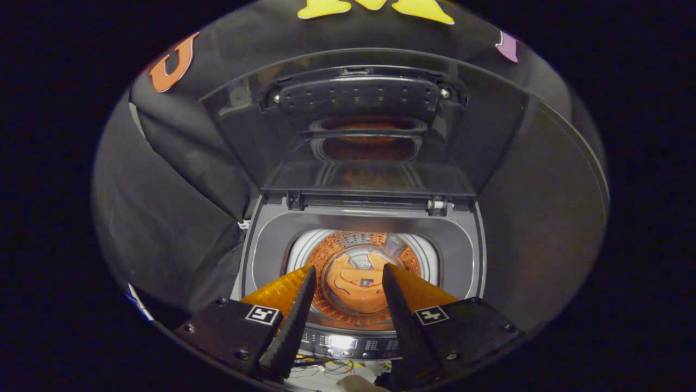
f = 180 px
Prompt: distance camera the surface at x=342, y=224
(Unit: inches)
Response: Around 9.8 in.

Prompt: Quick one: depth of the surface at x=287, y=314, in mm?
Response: Looks like 69 mm.

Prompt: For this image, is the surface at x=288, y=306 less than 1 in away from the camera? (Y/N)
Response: N.

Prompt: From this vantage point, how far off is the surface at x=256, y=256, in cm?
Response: Looks like 20.2 cm.

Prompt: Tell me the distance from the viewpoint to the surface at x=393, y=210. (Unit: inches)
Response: Roughly 9.0 in.

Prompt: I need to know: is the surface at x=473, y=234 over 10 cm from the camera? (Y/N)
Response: Y.

